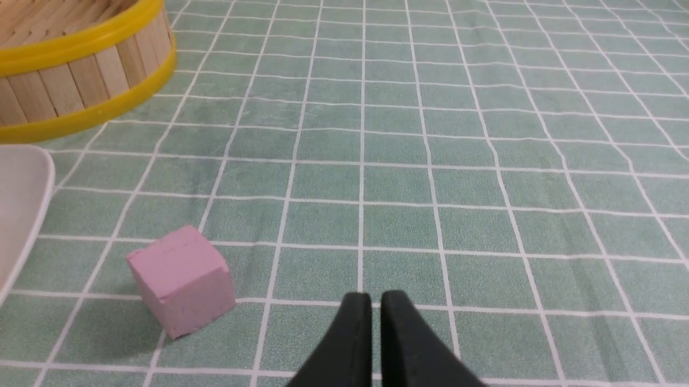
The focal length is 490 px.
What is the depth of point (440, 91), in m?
0.426
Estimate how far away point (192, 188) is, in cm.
32.1
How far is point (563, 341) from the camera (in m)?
0.246
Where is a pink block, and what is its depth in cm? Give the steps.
Position in the image: (181, 280)
Endpoints: (162, 237), (207, 324)
Size in the image = sqrt((207 - 162)^2 + (324 - 237)^2) = 98 px
Real size ≈ 4.8 cm
Distance from the camera = focal length * real size / size in the image = 490 * 4.8 / 98 = 24.0 cm
